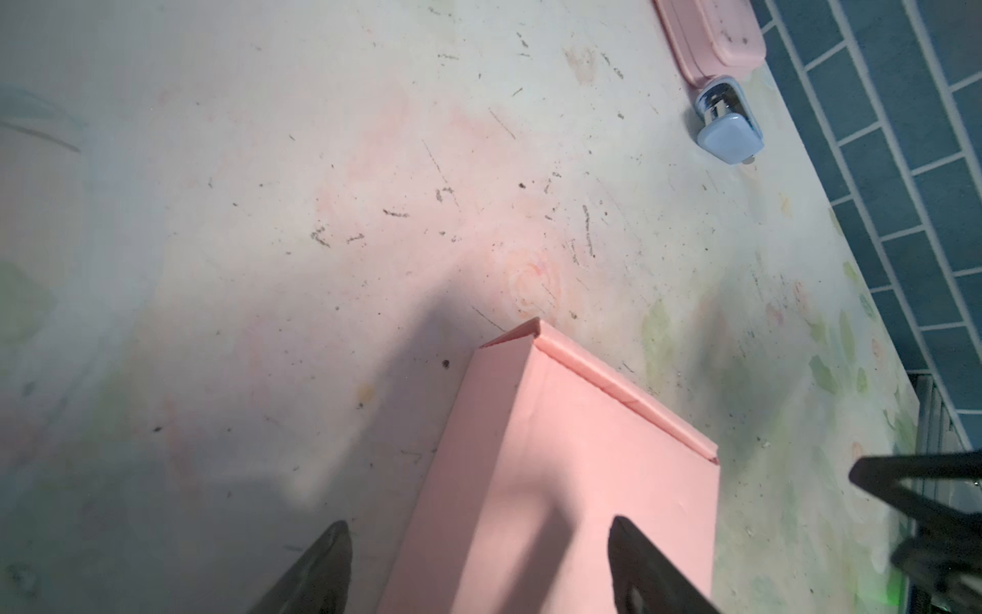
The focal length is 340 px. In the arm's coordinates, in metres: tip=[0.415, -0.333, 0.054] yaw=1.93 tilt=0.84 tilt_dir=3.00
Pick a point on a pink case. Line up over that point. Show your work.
Pink case: at (714, 30)
Where the gripper would land: (474, 535)
Offset right in the image ≈ 0.196 m
Offset up in the image ≈ 0.286 m
Image right, in the arm's axes = (cos(yaw), sin(yaw)) = (cos(1.93), sin(1.93)) = (-0.352, 0.936)
Image up, in the arm's axes = (-sin(yaw), cos(yaw)) = (-0.936, -0.352)
Move = offset right × image right + offset up × image up = 0.196 × (-0.352, 0.936) + 0.286 × (-0.936, -0.352) = (-0.337, 0.083) m
Target = tip + move = (0.415, -0.333) + (-0.337, 0.083) = (0.078, -0.250) m
Distance to move = √((-0.337)² + 0.083²) = 0.347 m
Lined up before moving (within 0.02 m)? 0.347 ≥ 0.02, so no
